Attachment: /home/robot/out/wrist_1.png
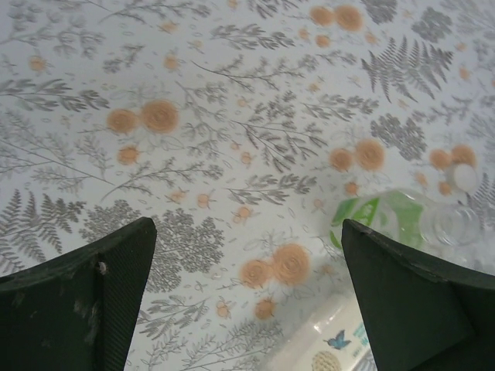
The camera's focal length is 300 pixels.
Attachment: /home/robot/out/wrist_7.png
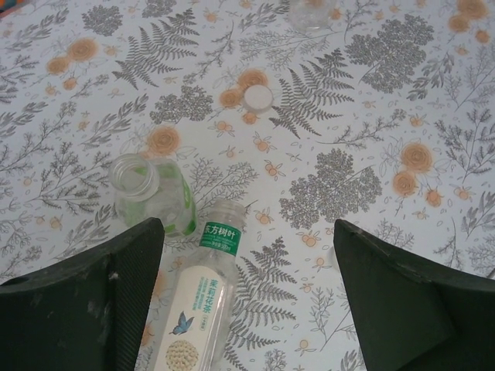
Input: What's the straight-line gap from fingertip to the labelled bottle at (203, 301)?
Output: Approximately 15.9 cm.
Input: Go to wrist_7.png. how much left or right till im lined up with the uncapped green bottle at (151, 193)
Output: 7.2 cm left.
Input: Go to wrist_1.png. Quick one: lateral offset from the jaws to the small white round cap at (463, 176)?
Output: 28.7 cm right.
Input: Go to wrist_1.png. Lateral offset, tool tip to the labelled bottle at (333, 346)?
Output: 8.0 cm right.
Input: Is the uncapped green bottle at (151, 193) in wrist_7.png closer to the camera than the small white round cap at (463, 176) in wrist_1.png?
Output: Yes.
